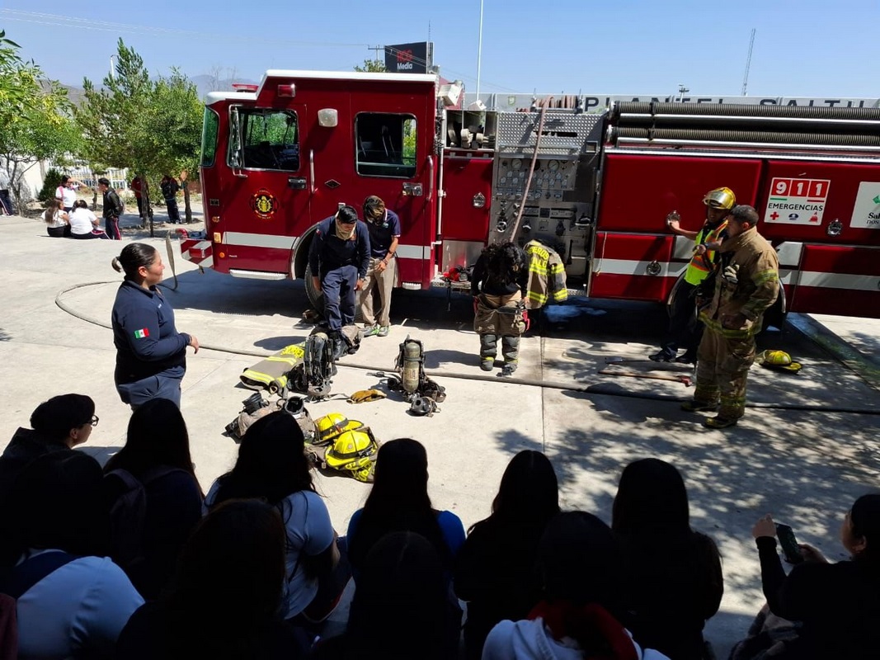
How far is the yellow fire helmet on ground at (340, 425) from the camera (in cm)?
452.3
